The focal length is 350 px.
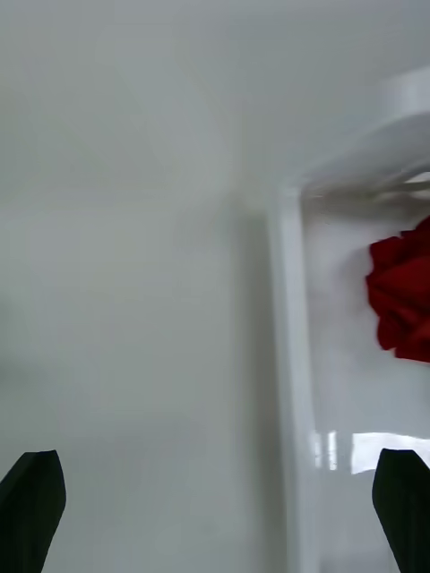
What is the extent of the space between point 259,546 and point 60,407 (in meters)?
0.183

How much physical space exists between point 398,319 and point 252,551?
0.206 m

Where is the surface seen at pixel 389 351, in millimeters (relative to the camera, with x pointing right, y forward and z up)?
(121, 237, -43)

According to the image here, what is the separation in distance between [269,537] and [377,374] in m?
0.150

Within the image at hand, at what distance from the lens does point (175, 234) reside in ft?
0.781

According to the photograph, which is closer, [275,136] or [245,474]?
[275,136]

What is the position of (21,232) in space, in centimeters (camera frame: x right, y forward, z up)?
(-12.9, 24.0, 3.8)

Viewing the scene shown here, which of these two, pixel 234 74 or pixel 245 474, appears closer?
pixel 234 74

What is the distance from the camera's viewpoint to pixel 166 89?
0.227 metres

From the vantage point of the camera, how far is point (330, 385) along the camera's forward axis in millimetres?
242

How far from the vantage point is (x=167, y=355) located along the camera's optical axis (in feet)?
0.815

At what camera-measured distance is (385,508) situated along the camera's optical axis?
0.091 meters

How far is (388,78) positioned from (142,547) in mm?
376

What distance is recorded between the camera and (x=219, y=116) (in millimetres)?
228

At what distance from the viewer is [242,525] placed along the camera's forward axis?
263mm

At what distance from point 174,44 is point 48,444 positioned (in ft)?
0.955

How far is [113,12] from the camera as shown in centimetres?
22.2

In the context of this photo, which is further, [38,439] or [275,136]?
[38,439]

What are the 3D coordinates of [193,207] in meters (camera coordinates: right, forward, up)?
(-0.012, 0.236, 0.054)

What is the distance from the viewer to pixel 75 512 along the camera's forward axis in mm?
265

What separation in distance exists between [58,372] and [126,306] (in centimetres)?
7.0
